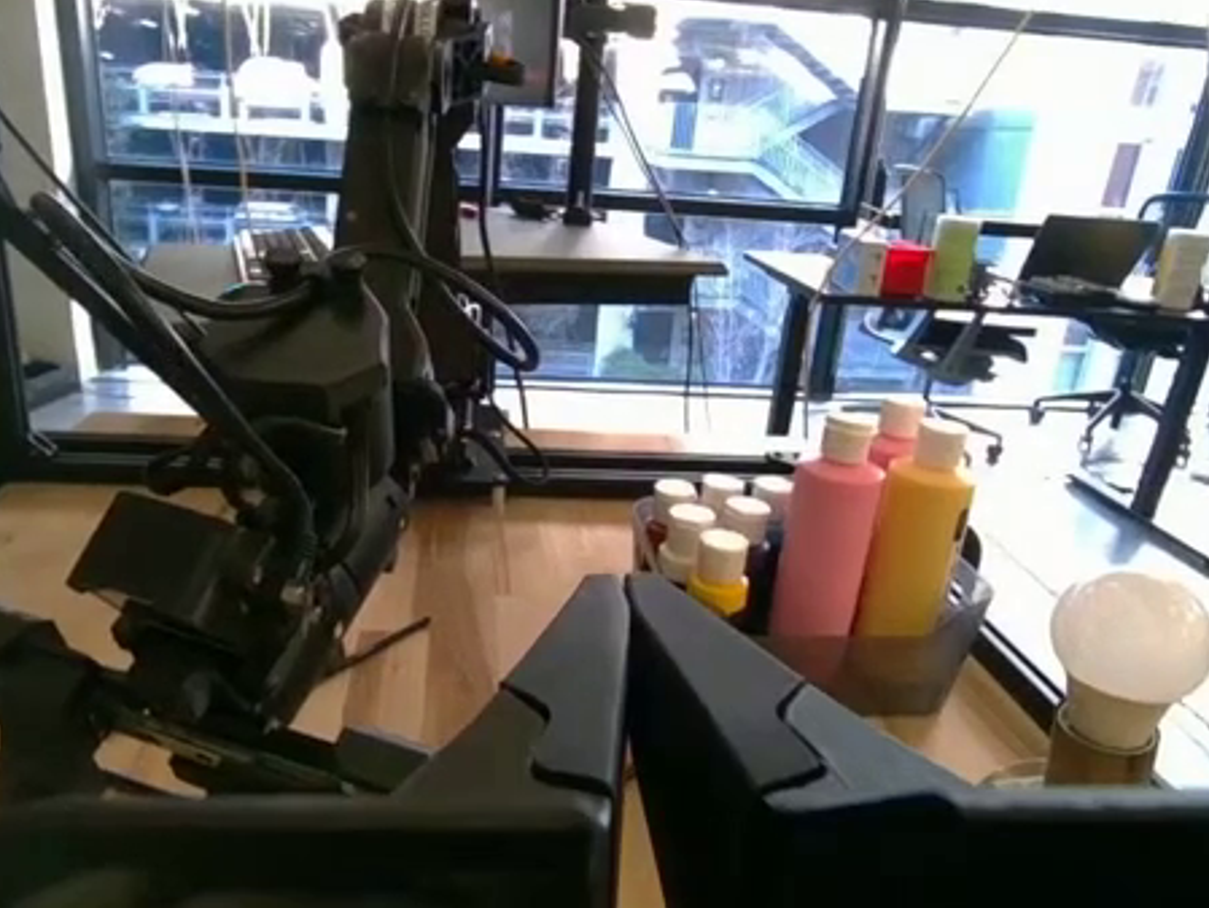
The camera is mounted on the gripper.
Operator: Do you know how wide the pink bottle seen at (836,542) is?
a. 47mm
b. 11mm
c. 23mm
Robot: a
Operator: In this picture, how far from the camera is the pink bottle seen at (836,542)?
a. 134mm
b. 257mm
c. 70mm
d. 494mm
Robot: d
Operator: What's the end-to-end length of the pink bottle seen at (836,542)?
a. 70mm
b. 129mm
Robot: b
